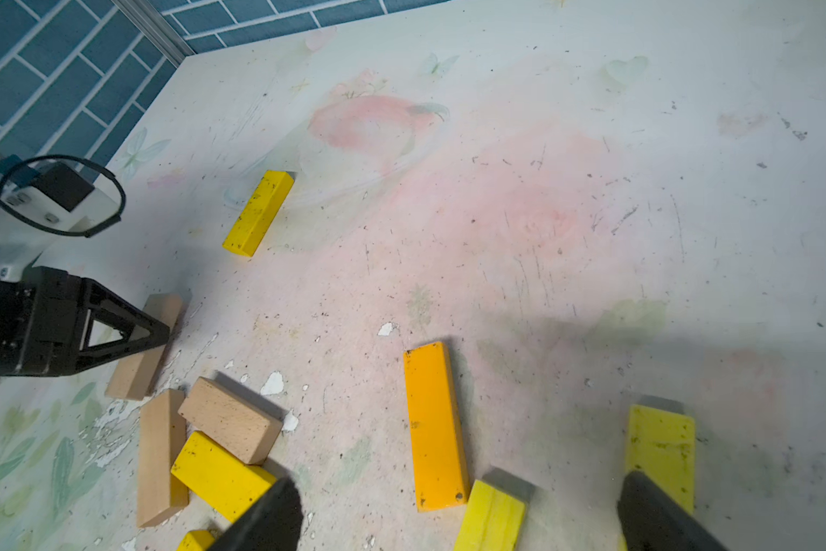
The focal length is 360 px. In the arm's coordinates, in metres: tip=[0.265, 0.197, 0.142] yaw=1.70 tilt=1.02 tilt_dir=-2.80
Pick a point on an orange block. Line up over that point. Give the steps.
Orange block: at (434, 428)
Spot straight below the gripper: (526, 497)
Offset right in the image ≈ -0.050 m
Offset up in the image ≈ 0.034 m
Image right, in the arm's axes = (cos(yaw), sin(yaw)) = (cos(1.70), sin(1.70)) = (-0.129, 0.992)
Image up, in the arm's axes = (-sin(yaw), cos(yaw)) = (-0.992, -0.129)
Move = offset right × image right + offset up × image up = -0.050 × (-0.129, 0.992) + 0.034 × (-0.992, -0.129) = (-0.027, -0.054) m
Target = tip + move = (0.265, 0.197) + (-0.027, -0.054) = (0.238, 0.143) m
Length of the move = √((-0.027)² + (-0.054)²) = 0.060 m
Lined up before the move (within 0.02 m)? 0.060 ≥ 0.02, so no
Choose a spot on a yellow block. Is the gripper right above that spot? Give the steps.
Yellow block: at (488, 535)
Spot straight below the gripper: (526, 497)
Offset right in the image ≈ -0.019 m
Offset up in the image ≈ -0.017 m
Image right, in the arm's axes = (cos(yaw), sin(yaw)) = (cos(1.70), sin(1.70)) = (-0.129, 0.992)
Image up, in the arm's axes = (-sin(yaw), cos(yaw)) = (-0.992, -0.129)
Move = offset right × image right + offset up × image up = -0.019 × (-0.129, 0.992) + (-0.017) × (-0.992, -0.129) = (0.019, -0.017) m
Target = tip + move = (0.265, 0.197) + (0.019, -0.017) = (0.284, 0.180) m
Length of the move = √(0.019² + (-0.017)²) = 0.025 m
Lined up (within 0.02 m)? 0.025 ≥ 0.02, so no
